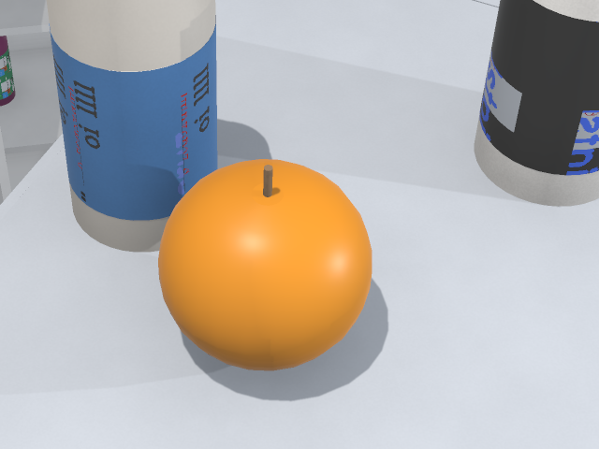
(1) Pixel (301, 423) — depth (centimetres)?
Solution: roughly 37.7 cm
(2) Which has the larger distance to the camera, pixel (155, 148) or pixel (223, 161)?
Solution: pixel (223, 161)
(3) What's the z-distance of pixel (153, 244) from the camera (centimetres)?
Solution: roughly 42.0 cm
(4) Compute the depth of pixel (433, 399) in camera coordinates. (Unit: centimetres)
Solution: roughly 38.5 cm
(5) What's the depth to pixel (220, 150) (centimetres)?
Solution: roughly 45.7 cm
